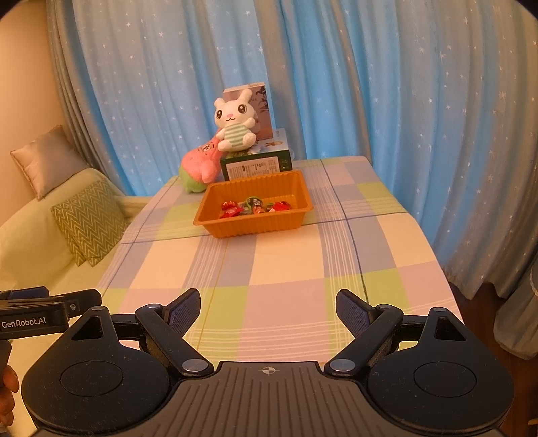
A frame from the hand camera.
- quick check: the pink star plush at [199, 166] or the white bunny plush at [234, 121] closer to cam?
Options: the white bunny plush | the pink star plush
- the white bunny plush
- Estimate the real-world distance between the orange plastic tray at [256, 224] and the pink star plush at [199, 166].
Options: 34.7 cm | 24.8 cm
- 34.7 cm
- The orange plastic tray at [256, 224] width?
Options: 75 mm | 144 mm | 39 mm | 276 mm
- 276 mm
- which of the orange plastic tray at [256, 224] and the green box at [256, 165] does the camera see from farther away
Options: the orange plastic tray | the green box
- the green box
